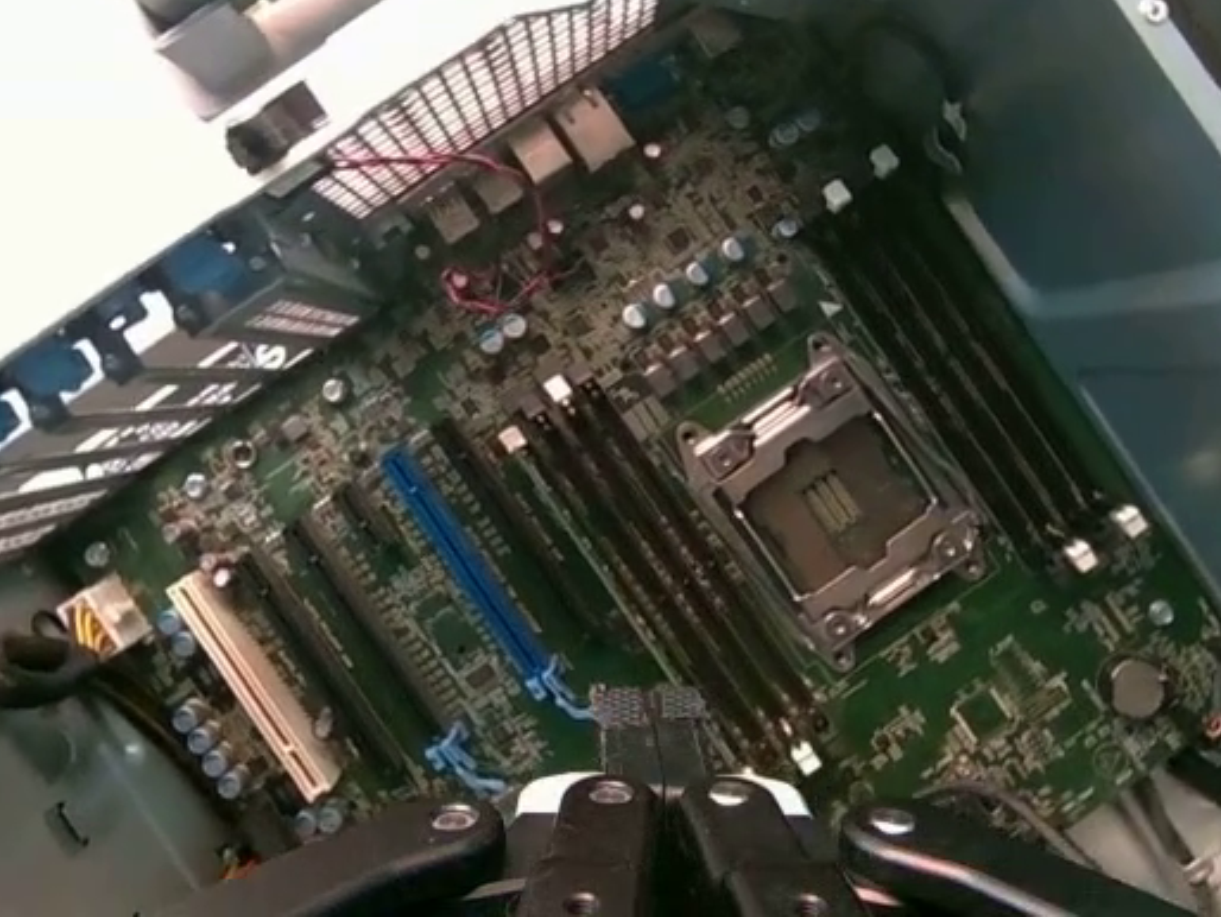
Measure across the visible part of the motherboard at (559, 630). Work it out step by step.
Actual size: about 30.8 cm
Edges: (280, 817), (1017, 325)
Apparent size = sqrt((1017 - 280)^2 + (817 - 325)^2) = 886 px
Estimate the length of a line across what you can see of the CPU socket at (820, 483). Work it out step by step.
Actual size: about 8.3 cm
Edges: (760, 407), (910, 598)
Apparent size = sqrt((910 - 760)^2 + (598 - 407)^2) = 243 px
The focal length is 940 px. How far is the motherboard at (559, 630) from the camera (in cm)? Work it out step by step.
Distance from the camera = focal length * actual size / apparent size = 940 * 30.8 / 886 = 32.7 cm
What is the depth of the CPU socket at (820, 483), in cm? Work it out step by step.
Distance from the camera = focal length * actual size / apparent size = 940 * 8.3 / 243 = 32.1 cm
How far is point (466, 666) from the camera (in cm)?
32.5
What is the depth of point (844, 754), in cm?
32.5
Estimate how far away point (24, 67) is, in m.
0.34
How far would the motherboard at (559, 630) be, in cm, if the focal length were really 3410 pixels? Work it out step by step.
Distance from the camera = focal length * actual size / apparent size = 3410 * 30.8 / 886 = 118.5 cm
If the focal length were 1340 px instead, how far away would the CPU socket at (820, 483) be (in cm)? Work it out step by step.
Distance from the camera = focal length * actual size / apparent size = 1340 * 8.3 / 243 = 45.8 cm
